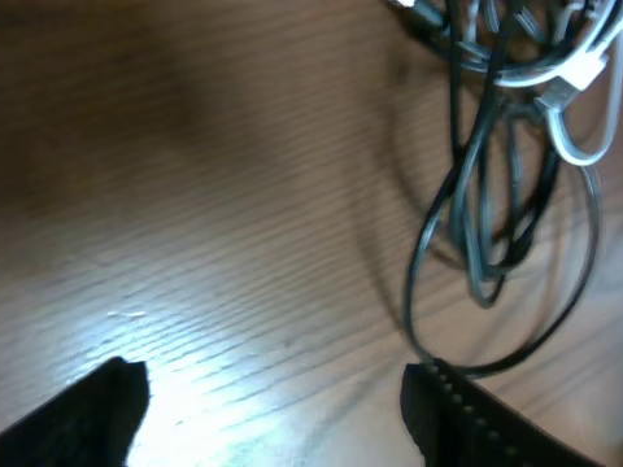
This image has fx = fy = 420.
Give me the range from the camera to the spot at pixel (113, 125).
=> Close to 142 millimetres.
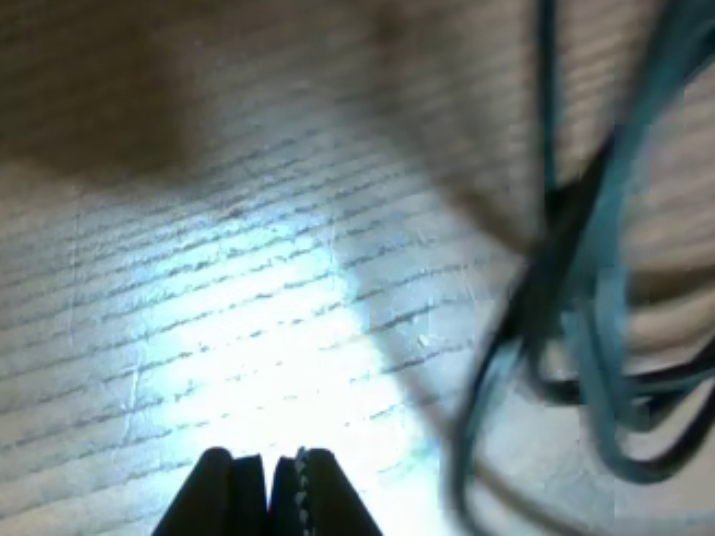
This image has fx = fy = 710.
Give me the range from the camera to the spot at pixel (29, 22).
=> Close to 115 millimetres.
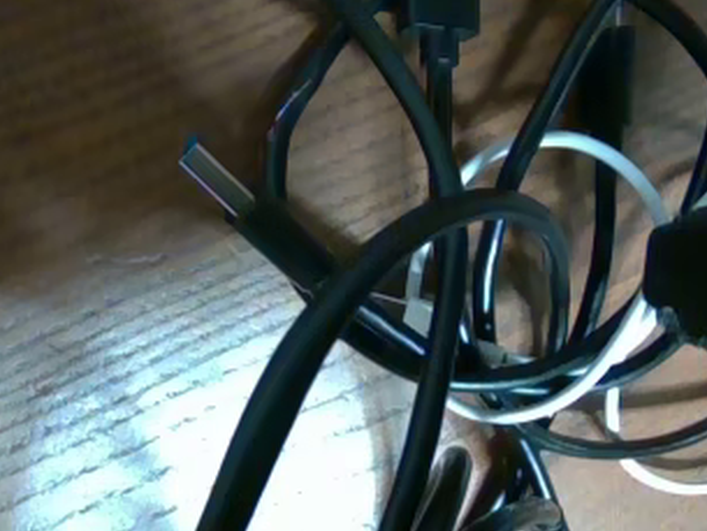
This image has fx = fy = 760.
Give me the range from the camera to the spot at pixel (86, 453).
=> Close to 145 millimetres.
